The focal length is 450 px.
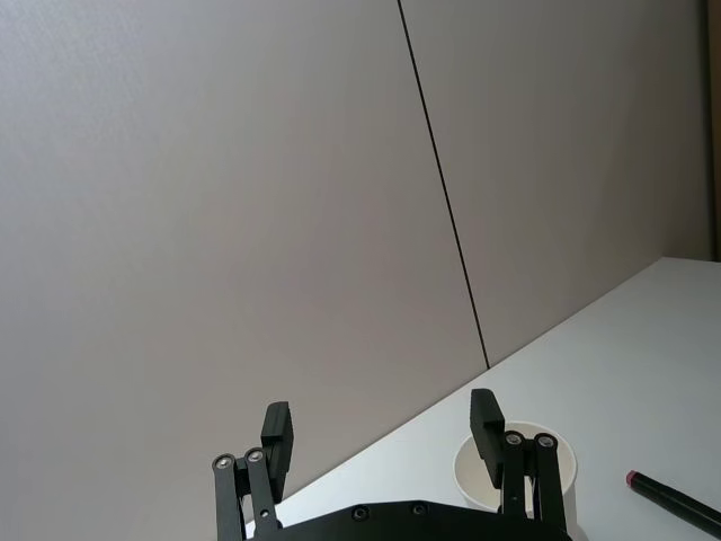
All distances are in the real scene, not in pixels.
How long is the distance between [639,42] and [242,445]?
789 millimetres

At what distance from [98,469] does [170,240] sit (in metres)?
0.219

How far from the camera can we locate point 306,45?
448 mm

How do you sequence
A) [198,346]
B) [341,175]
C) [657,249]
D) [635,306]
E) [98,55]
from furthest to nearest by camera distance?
[657,249]
[635,306]
[341,175]
[198,346]
[98,55]

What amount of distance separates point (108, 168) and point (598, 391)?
1.846 feet

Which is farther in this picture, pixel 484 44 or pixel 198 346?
pixel 484 44

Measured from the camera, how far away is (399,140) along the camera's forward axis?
20.09 inches

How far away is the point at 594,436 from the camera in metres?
0.455

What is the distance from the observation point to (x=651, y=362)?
0.538 metres

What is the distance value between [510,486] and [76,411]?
0.393 meters

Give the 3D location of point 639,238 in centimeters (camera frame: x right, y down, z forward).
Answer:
(46.5, -4.3, 73.8)

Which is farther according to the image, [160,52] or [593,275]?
[593,275]

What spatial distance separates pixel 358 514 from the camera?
4.88 inches

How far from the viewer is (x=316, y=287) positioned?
0.484m

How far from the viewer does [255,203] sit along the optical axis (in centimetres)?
44.2

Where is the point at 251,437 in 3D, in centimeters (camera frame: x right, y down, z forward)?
(-11.7, 18.4, 46.8)

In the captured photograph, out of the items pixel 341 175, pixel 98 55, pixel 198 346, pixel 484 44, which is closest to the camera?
pixel 98 55

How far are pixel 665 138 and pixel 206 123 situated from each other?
0.727m

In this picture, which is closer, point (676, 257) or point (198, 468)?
point (198, 468)

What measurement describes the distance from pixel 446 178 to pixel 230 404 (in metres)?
0.357

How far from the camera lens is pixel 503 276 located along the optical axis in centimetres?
60.9

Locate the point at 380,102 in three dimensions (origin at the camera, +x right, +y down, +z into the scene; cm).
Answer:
(2.0, -18.0, 49.3)

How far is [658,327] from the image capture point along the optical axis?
0.598 metres
